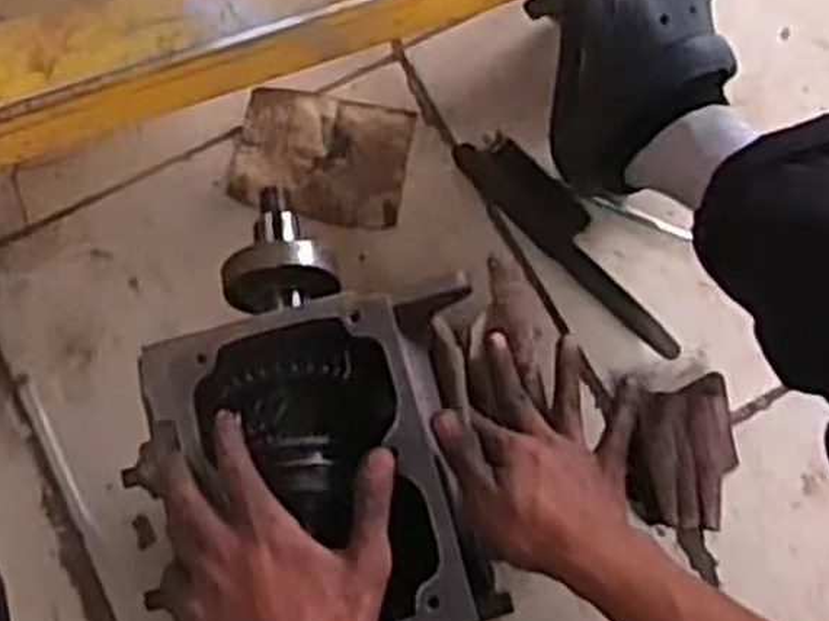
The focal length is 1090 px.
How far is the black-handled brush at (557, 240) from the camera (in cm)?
86.9
